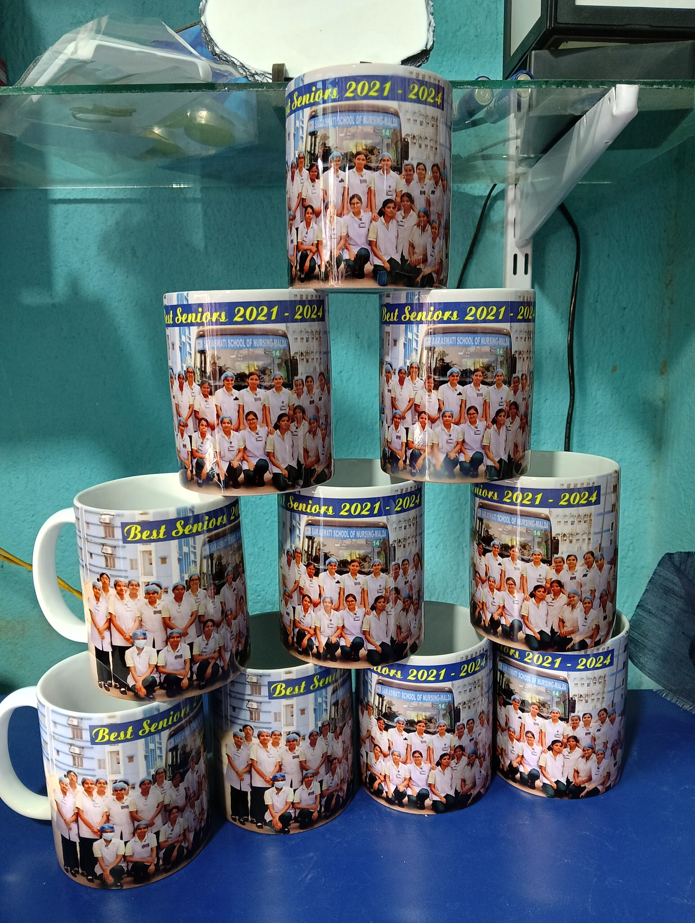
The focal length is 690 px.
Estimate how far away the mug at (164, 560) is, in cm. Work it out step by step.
Opposite edges: (137, 475), (137, 700)
Real span ≈ 11.8 cm
Apparent span = 700 − 475 = 225 px
Distance = focal length × real span / apparent span = 690 × 11.8 / 225 = 36.2 cm
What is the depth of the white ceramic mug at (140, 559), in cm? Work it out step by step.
Opposite edges: (138, 475), (137, 699)
Real span ≈ 11.8 cm
Apparent span = √((138 − 137)² + (699 − 475)²) = 224 px
Distance = focal length × real span / apparent span = 690 × 11.8 / 224 = 36.3 cm
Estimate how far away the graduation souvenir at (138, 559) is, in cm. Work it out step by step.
Opposite edges: (138, 475), (138, 699)
Real span ≈ 11.8 cm
Apparent span = 699 − 475 = 224 px
Distance = focal length × real span / apparent span = 690 × 11.8 / 224 = 36.3 cm
